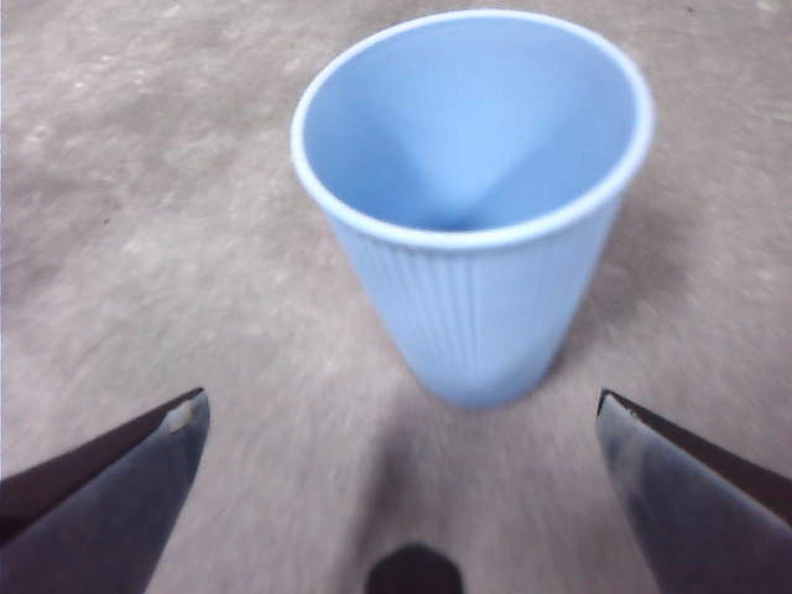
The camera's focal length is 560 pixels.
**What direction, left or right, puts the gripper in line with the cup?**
Right.

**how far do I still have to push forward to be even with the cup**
7.4 centimetres.

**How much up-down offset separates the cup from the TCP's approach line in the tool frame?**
Up by 5.2 centimetres.

